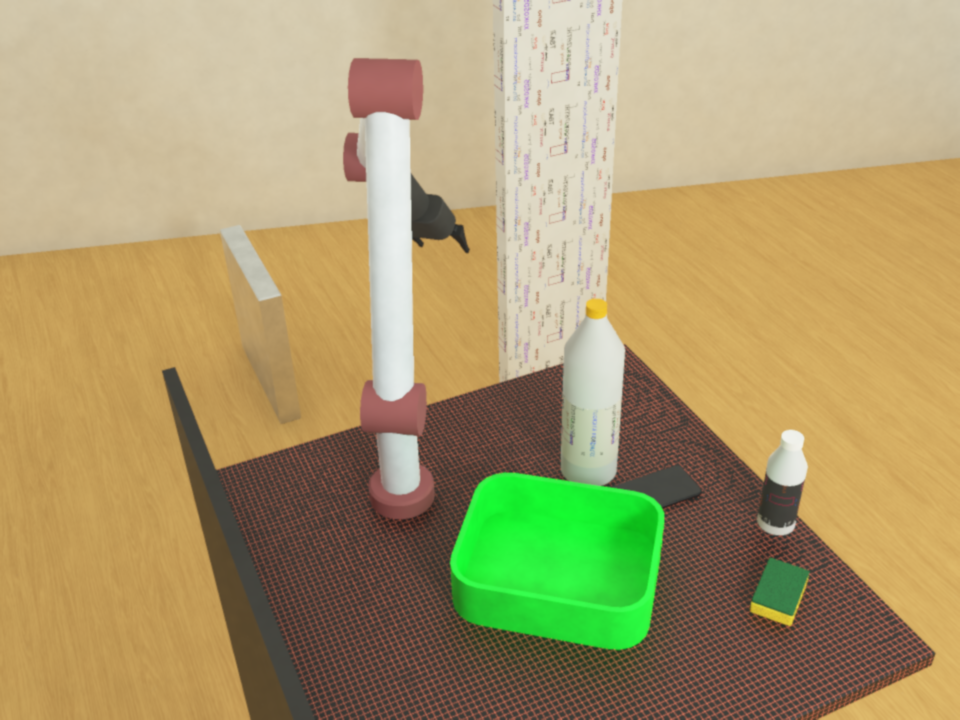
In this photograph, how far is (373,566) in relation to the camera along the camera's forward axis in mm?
1530

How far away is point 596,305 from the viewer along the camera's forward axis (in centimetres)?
149.8

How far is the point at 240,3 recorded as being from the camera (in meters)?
3.53

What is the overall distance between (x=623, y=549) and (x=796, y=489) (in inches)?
10.20

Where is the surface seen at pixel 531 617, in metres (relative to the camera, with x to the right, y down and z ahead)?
(0.068, 0.340, 1.404)

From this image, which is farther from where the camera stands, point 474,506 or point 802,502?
point 802,502

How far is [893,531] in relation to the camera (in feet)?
8.86

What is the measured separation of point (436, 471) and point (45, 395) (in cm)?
199.3

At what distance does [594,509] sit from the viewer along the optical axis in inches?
61.59

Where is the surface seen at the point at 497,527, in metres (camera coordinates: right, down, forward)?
(0.026, 0.249, 1.582)

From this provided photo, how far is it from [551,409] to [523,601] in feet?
1.58

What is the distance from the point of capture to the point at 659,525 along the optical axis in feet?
4.85

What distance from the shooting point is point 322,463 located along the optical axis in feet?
5.61

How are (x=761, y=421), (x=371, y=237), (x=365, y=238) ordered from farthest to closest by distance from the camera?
(x=365, y=238)
(x=761, y=421)
(x=371, y=237)

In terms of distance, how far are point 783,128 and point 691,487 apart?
287.5 centimetres

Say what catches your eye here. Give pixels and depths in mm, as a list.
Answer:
- sponge [779,591]: 1441 mm
- bottle [783,485]: 1503 mm

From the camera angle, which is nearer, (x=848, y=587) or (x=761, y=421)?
(x=848, y=587)

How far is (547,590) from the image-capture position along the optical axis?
148.2 centimetres
